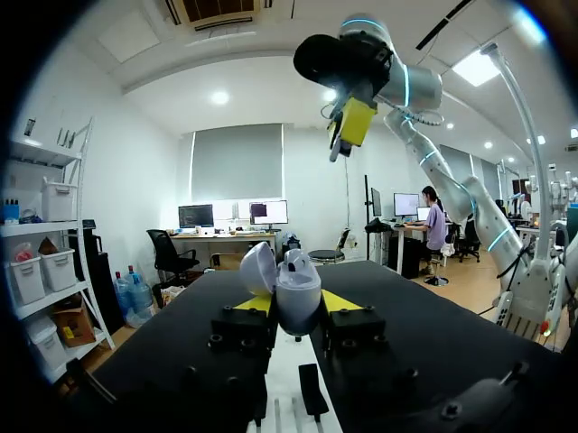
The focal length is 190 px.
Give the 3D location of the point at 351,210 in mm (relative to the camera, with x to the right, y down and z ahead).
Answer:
(806, -143, 2769)

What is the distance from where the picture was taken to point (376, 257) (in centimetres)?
266.3

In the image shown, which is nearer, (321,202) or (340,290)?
(340,290)

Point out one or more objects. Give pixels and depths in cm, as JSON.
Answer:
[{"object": "case", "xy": [297, 287], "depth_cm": 9.5}]

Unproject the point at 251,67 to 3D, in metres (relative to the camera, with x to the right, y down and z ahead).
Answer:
(-0.474, -1.568, 1.436)

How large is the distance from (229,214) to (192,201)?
2.253 feet

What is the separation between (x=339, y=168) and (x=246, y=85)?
5.833 feet

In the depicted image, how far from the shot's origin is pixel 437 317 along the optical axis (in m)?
0.26

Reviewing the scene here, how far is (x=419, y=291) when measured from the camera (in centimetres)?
39.0

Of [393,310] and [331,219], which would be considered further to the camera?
[331,219]

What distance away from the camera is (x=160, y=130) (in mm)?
2069

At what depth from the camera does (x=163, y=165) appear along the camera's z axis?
7.425 ft

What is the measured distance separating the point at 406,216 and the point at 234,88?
294.7 cm

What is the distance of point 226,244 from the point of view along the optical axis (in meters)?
2.45

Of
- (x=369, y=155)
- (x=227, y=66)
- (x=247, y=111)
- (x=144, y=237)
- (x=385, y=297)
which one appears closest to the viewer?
(x=385, y=297)

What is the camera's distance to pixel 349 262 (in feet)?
2.42

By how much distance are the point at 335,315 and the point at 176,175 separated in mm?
3381

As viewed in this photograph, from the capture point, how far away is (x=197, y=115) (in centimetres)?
218.8
